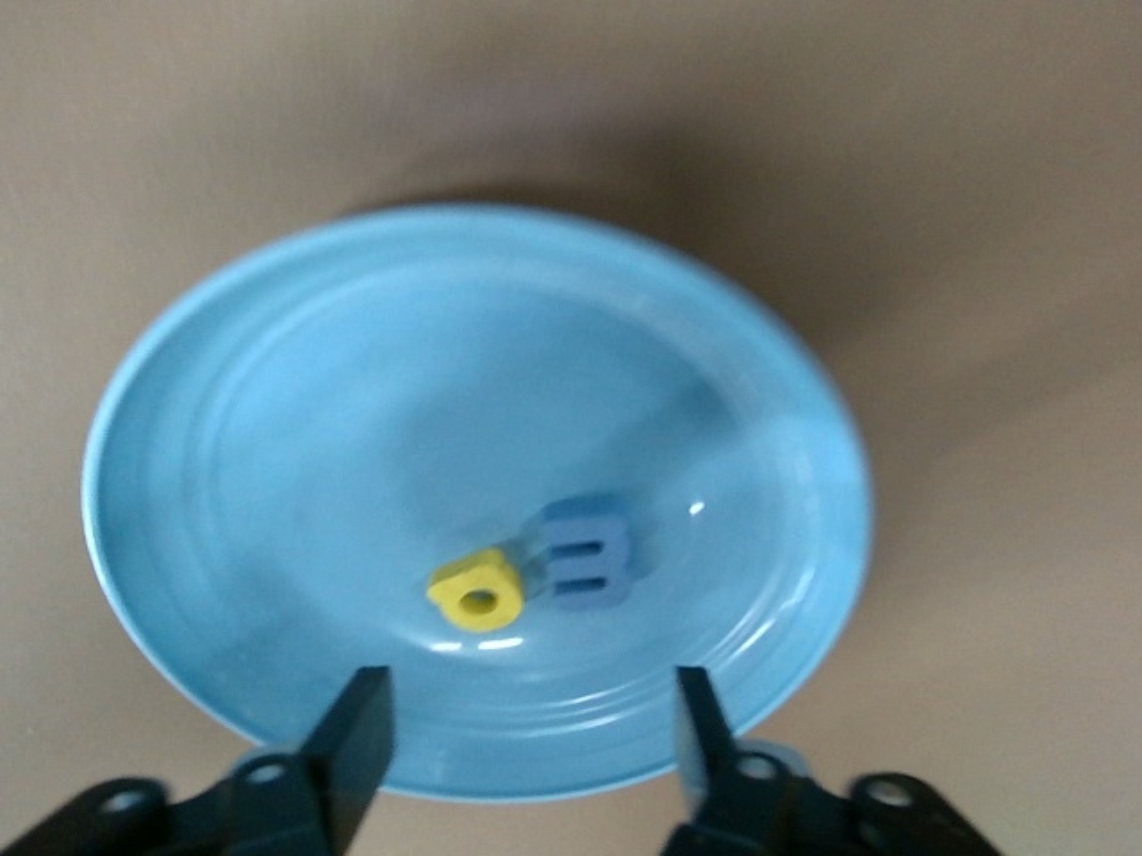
The breadth of the blue plate is about 18.7 cm.
The z-distance from the camera to the blue plate is 17.6 cm.
